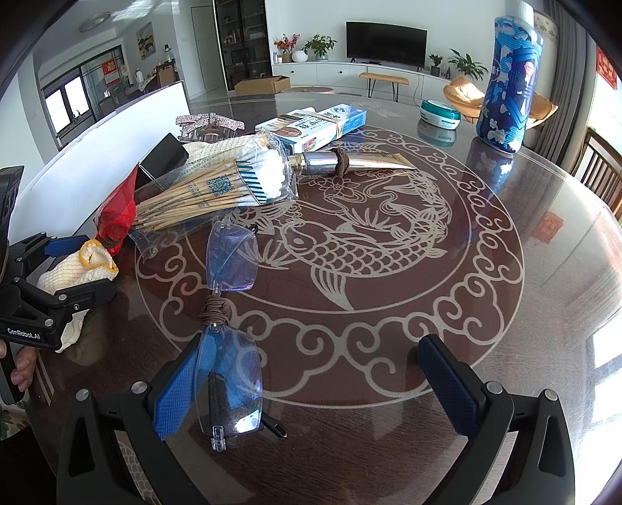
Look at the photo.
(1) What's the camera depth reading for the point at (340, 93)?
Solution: 2213 mm
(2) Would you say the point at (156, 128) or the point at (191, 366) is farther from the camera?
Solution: the point at (156, 128)
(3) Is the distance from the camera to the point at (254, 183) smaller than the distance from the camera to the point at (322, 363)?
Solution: nope
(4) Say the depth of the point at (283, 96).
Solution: 434 mm
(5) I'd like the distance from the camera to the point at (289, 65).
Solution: 2130 mm
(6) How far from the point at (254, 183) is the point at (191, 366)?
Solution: 118 mm
